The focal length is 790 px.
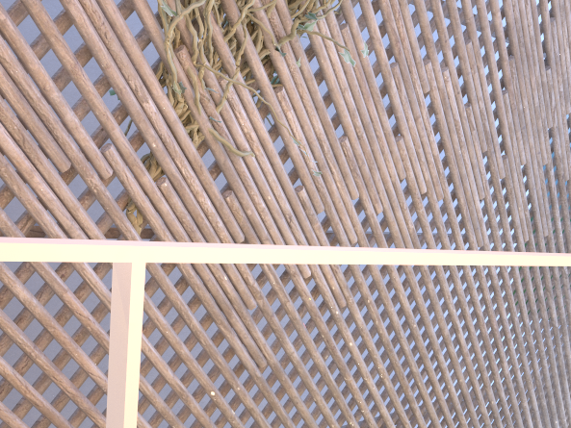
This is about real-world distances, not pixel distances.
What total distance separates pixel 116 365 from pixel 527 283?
3742 millimetres

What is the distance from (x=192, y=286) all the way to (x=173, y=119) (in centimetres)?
43

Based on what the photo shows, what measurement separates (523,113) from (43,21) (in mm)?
2228

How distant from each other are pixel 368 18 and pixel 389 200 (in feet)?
1.91

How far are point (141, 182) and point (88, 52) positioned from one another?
30 cm

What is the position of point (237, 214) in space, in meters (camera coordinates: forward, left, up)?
(2.37, 0.14, -0.01)

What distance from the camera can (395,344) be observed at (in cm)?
322

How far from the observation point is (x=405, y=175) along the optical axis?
2.98 m

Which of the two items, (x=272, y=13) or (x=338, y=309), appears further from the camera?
(x=338, y=309)

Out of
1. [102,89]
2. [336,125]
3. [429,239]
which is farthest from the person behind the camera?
[429,239]

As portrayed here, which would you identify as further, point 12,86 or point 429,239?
point 429,239

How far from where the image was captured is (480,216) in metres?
3.43

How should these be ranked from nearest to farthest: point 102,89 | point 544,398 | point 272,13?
point 102,89, point 272,13, point 544,398

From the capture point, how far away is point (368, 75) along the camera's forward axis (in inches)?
108

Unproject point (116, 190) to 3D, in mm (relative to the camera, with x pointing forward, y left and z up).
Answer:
(3703, 748, 88)

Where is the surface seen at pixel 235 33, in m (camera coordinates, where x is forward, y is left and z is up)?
(2.31, 0.13, 0.44)

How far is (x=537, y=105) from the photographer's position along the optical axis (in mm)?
3620

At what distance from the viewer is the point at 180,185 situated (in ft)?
7.20

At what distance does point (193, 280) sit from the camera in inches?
89.2

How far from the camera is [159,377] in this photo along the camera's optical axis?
2.30 meters

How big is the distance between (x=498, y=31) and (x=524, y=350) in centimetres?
155

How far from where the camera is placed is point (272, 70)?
2.48 metres

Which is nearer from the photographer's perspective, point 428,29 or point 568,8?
point 428,29
